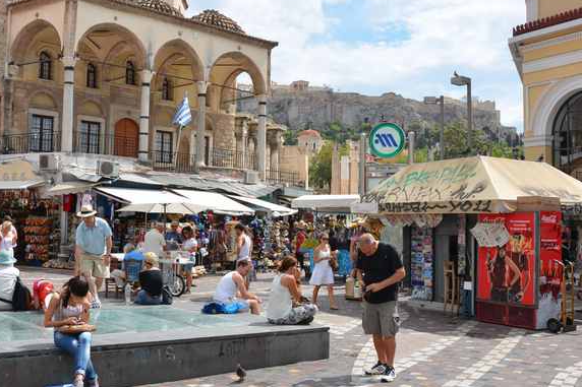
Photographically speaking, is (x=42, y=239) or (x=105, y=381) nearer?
(x=105, y=381)

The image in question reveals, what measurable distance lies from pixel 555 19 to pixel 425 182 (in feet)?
31.9

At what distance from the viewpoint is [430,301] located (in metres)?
13.9

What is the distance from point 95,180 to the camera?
19097mm

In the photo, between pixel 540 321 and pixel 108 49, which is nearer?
pixel 540 321

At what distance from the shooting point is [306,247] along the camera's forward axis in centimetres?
1877

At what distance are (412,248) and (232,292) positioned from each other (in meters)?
5.57

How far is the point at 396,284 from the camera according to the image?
291 inches

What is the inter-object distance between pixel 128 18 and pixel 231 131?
10.1 m

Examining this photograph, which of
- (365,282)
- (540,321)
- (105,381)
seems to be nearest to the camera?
(105,381)

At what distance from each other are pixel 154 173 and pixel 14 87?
6419 mm

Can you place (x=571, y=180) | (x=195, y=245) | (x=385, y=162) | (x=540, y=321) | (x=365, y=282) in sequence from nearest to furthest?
(x=365, y=282) < (x=540, y=321) < (x=571, y=180) < (x=195, y=245) < (x=385, y=162)

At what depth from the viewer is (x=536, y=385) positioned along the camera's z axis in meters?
7.38

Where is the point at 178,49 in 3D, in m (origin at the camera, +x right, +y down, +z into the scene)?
(-4.69, -6.03, 27.06)

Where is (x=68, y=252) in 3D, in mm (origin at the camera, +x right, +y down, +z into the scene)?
(-6732, 1790, 19488)

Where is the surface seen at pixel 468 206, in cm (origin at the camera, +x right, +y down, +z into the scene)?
(314, 23, 1188)

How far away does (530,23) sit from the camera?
68.6 feet

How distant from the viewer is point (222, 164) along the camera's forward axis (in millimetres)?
31467

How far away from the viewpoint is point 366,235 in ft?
24.4

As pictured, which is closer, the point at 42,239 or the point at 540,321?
the point at 540,321

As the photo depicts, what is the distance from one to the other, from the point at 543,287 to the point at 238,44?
65.9ft

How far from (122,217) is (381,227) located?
9.01m

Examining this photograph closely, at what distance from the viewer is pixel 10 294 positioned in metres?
8.97
